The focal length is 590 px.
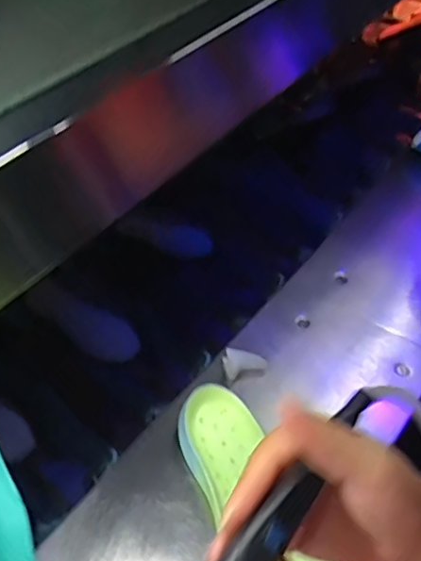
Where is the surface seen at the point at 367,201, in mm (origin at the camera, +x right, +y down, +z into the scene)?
(289, -145, 1109)

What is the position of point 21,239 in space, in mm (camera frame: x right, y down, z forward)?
(-255, -54, 783)

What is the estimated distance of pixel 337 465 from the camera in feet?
0.823

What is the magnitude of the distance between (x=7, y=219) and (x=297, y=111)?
0.697m

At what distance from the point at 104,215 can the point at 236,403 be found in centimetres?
30.4

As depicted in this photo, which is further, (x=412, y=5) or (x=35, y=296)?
(x=412, y=5)

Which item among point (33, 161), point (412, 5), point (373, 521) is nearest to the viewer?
point (373, 521)

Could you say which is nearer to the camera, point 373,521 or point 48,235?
point 373,521

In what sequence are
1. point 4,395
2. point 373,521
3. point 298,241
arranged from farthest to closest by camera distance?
point 298,241, point 4,395, point 373,521

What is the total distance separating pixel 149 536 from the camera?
2.015 ft

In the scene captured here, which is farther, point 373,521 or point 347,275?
point 347,275

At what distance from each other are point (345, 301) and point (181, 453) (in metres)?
0.345

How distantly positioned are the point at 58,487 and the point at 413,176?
0.808 meters

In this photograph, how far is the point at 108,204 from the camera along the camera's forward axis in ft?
2.563

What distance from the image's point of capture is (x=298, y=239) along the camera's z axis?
1.108 m

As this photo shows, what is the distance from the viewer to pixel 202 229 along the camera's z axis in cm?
95.5

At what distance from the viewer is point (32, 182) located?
2.506ft

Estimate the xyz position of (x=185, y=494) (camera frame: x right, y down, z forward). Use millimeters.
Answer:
(-28, 236, 636)

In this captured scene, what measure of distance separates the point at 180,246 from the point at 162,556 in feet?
1.663

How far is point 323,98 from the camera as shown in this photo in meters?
1.199

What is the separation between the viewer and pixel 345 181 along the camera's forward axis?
1.173 m

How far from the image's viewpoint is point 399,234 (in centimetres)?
98.2

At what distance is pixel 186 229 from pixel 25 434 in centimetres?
41.1
